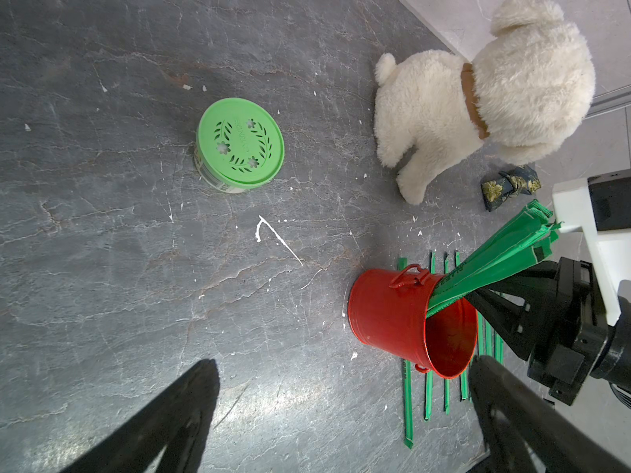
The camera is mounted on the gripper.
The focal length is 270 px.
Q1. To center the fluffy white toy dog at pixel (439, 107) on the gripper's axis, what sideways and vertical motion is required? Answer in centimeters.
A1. right 11.0, then up 6.5

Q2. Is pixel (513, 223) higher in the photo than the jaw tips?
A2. Yes.

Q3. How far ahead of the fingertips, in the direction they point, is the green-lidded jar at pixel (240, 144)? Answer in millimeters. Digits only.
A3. 155

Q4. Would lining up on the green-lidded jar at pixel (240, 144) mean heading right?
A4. No.

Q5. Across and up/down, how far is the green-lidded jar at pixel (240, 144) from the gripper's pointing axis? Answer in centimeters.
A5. left 8.4, then up 4.7

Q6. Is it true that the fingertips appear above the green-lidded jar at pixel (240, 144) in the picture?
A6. No.

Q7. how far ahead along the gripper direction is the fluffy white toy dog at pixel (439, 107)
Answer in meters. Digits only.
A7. 0.273

